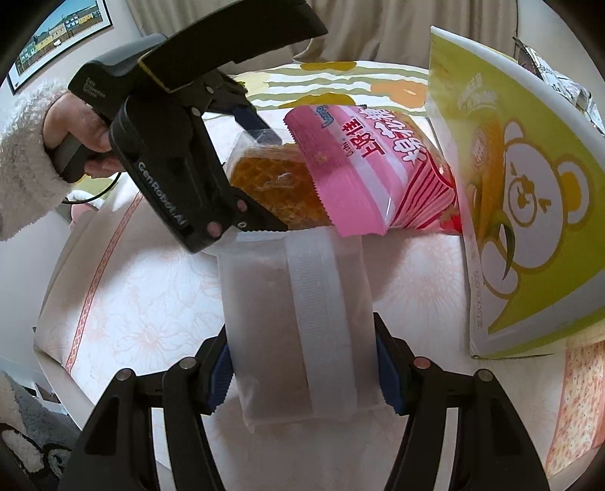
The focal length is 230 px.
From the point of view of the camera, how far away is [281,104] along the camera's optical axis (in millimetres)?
631

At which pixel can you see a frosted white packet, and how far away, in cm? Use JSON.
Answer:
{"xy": [298, 328], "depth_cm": 8.7}

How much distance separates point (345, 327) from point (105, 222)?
301 millimetres

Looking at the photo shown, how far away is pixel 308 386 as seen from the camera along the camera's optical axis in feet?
0.27

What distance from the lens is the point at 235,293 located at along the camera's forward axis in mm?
89

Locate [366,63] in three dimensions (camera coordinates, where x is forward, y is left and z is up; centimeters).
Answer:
(77.3, -30.3, 91.1)

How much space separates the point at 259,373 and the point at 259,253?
4.8 cm

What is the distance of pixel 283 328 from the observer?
87 millimetres

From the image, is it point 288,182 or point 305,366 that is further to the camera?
point 288,182

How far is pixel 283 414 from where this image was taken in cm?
8.2

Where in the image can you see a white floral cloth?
[151,302]

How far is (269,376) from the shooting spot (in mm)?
83

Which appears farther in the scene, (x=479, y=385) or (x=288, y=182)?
(x=288, y=182)

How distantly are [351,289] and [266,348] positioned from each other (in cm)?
4.1

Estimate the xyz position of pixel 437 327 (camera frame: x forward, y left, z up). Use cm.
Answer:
(12.0, -8.2, -4.3)

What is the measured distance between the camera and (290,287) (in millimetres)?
89

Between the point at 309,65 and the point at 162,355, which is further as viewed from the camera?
the point at 309,65

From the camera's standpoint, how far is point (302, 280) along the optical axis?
3.49 inches

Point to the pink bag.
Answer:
[371,169]

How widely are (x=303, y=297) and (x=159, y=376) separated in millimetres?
66
